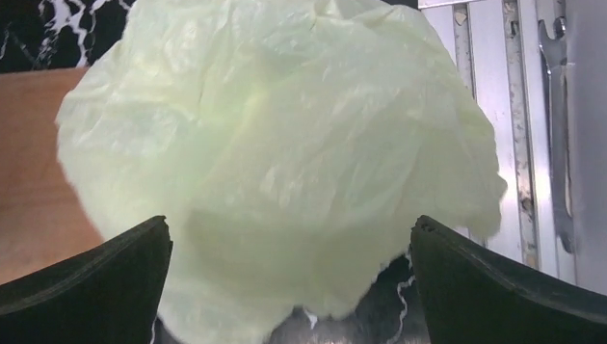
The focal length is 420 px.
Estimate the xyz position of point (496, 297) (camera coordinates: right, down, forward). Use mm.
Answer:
(40, 26, 87)

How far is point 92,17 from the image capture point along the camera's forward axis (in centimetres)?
30.1

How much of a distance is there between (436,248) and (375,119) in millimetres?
52

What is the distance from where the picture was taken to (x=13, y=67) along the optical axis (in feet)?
1.032

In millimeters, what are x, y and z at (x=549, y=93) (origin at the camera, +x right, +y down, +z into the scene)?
(152, -48, 259)

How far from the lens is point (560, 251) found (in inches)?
10.08

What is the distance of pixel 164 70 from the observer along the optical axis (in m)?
0.181

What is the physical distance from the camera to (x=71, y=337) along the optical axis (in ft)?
0.270

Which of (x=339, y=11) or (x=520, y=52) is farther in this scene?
(x=520, y=52)

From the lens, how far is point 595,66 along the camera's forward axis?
229 mm

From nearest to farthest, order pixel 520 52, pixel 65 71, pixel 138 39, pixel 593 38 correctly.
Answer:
pixel 138 39 < pixel 593 38 < pixel 520 52 < pixel 65 71

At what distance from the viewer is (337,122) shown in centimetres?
15.4

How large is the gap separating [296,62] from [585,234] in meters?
0.205

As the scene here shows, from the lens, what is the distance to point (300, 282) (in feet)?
0.581

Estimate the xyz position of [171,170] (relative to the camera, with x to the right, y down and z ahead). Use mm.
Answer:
(-61, -1, 189)

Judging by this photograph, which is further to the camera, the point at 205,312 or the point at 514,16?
the point at 514,16

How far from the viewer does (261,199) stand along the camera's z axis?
16.0cm

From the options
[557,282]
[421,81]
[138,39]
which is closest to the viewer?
[557,282]

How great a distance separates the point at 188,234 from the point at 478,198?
0.121 metres

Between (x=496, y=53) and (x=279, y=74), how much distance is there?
167mm

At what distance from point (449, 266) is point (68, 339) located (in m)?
0.092

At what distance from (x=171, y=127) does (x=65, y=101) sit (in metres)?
0.067

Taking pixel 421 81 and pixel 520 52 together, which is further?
pixel 520 52
